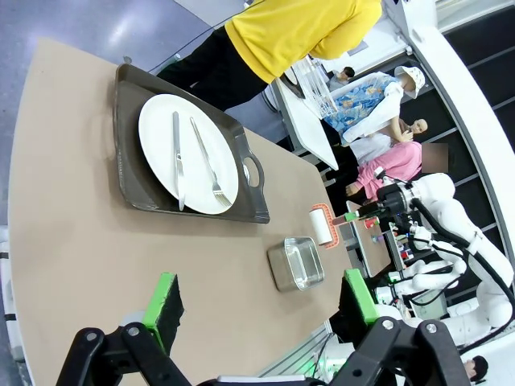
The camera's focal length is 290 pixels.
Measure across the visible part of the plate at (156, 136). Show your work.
True size ≈ 25.4 cm
Edges: (152, 97), (224, 210)
Size in the image = sqrt((224 - 152)^2 + (210 - 97)^2) = 134 px
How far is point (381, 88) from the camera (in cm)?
210.1
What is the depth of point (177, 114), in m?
0.549
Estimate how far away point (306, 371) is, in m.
0.846
